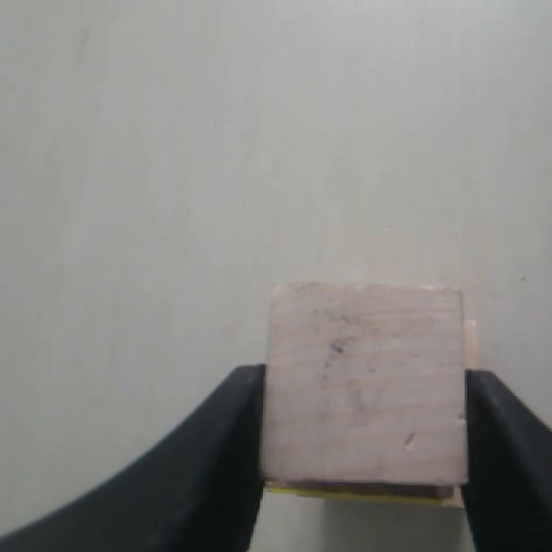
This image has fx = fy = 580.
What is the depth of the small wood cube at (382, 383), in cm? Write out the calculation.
True size: about 3.8 cm
Endpoints: (265, 381), (464, 386)
Size in pixels = sqrt((464 - 265)^2 + (386 - 381)^2) = 199 px
Depth = focal length * true size / size in pixels = 580 * 3.8 / 199 = 11.1 cm
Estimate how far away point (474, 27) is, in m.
0.413
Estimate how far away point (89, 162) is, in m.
0.412
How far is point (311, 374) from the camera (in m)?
0.121
